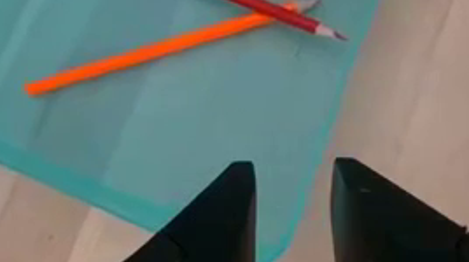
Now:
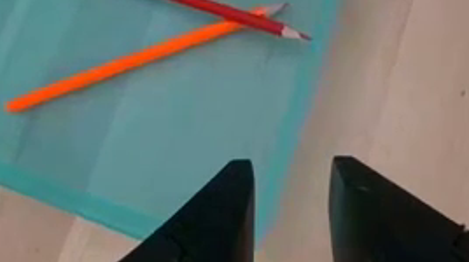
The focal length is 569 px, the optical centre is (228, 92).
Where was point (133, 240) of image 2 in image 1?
[146, 234]
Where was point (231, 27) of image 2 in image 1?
[261, 20]
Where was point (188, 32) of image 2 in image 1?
[216, 23]
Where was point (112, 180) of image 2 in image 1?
[131, 172]
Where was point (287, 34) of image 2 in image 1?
[321, 31]
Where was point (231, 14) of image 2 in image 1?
[262, 8]
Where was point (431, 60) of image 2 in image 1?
[467, 67]
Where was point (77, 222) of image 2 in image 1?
[92, 212]
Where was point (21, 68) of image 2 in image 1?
[41, 51]
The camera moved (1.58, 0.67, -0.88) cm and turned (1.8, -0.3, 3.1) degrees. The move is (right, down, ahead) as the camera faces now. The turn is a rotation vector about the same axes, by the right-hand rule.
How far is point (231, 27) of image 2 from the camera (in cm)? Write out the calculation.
Match in image 1: (261, 20)
Lens distortion: small
Without the rotation = (261, 20) rotated by (-1.8, 0.3, -3.1) degrees = (260, 36)
Shift in x = 260 − 231 = 29 px
Pixels from centre = 260 − 228 = 32 px
Depth = (focal length × move right − pixels from centre × move ahead) ÷ shift = (569 × 1.58 − 32 × (-0.88)) ÷ 29 = (899.02 − (-28.16)) ÷ 29 = 927.18 ÷ 29 = 32.0 cm
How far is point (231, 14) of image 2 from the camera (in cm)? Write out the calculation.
Match in image 1: (262, 8)
Lens distortion: small
Without the rotation = (262, 8) rotated by (-1.8, 0.3, -3.1) degrees = (261, 24)
Shift in x = 261 − 231 = 30 px
Pixels from centre = 261 − 228 = 33 px
Depth = (focal length × move right − pixels from centre × move ahead) ÷ shift = (569 × 1.58 − 33 × (-0.88)) ÷ 30 = (899.02 − (-29.04)) ÷ 30 = 928.06 ÷ 30 = 30.9 cm
